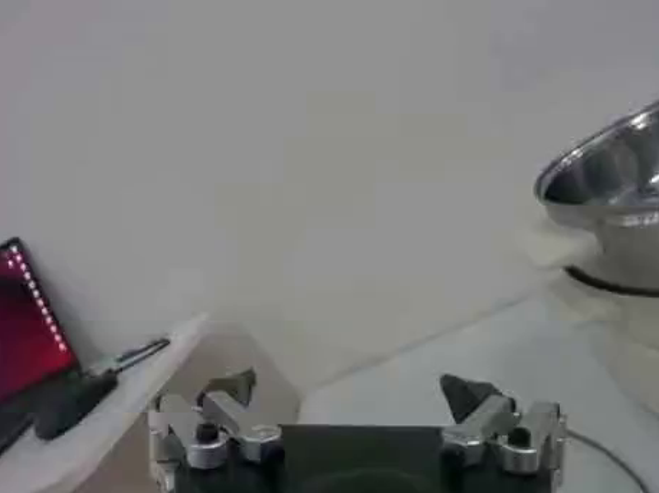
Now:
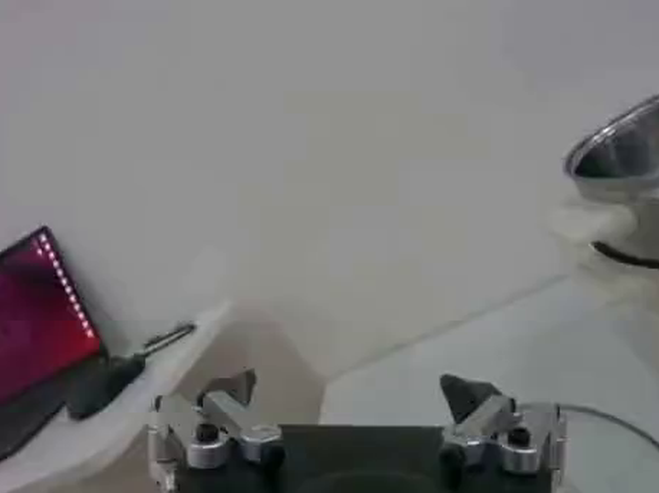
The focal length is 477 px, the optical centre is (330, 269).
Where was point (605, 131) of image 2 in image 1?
[573, 153]
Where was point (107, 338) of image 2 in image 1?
[79, 352]
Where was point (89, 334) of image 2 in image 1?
[62, 347]
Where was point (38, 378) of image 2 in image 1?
[8, 392]
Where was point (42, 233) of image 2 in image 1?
[13, 244]
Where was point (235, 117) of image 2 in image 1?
[212, 129]
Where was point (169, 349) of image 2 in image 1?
[143, 364]
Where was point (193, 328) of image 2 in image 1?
[168, 342]
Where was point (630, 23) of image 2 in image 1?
[601, 46]
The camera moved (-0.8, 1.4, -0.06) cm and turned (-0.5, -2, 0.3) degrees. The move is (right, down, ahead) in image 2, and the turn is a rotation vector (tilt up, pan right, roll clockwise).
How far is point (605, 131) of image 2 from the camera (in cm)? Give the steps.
Same point in image 1: (573, 153)
Lens distortion: small
Without the rotation = (573, 153) rotated by (0.5, 2, -0.3) degrees = (594, 145)
Disparity in y = 145 - 131 = 14 px
Pixels from centre = 145 - 269 = -124 px
Depth = (focal length * move down - pixels from centre * move ahead) / disparity = (477 * 1.4 - (-124) * (-0.06)) / 14 = (667.8 - 7.44) / 14 = 660.36 / 14 = 47.2 cm
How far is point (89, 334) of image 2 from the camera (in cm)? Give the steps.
Same point in image 1: (62, 347)
Lens distortion: small
Without the rotation = (62, 347) rotated by (0.5, 2, -0.3) degrees = (84, 343)
Disparity in y = 343 - 334 = 9 px, too small to triangulate
Estimated depth ≈ 80.8 cm
